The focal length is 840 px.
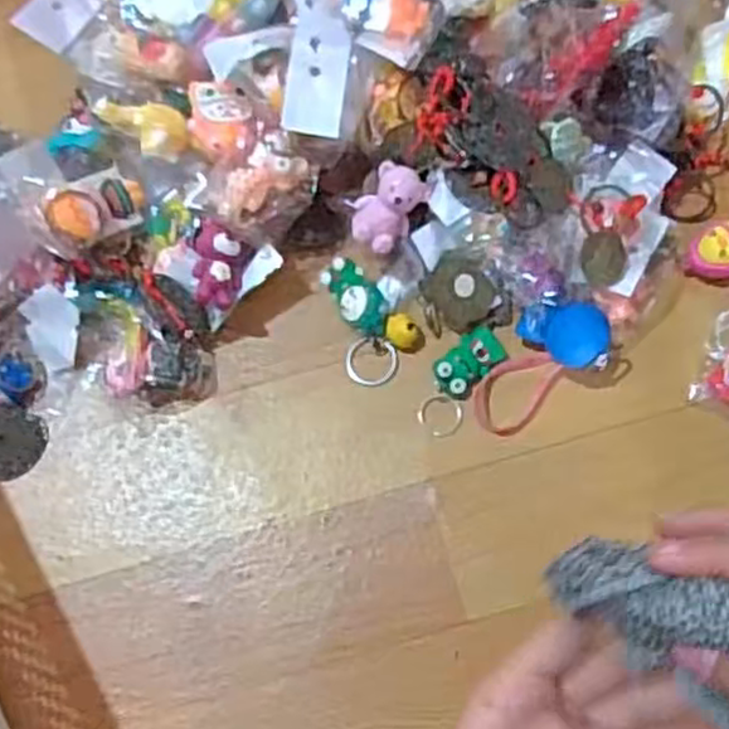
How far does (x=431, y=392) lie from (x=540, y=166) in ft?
0.455

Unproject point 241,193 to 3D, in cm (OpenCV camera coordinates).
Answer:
(-6.5, -8.9, 46.6)

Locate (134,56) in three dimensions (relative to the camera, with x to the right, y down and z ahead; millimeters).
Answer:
(-126, -166, 495)

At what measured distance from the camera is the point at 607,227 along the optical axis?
1.555ft

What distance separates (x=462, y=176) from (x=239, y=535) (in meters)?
0.233

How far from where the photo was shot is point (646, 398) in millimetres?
477

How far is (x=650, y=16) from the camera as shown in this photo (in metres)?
0.499

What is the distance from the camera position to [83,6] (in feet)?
1.705

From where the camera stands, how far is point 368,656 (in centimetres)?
44.9

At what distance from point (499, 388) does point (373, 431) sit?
0.253 ft

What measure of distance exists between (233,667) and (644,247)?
0.331 meters

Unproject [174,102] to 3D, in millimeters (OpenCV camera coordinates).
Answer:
(-109, -148, 514)

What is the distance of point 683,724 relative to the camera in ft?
0.917

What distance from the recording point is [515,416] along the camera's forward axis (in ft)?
1.580

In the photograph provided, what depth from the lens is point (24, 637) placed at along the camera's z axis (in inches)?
18.28

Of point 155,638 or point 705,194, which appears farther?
point 705,194

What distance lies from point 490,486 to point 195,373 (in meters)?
0.180

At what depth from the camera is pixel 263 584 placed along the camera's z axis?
1.513 ft

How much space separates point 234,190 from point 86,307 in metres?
0.112
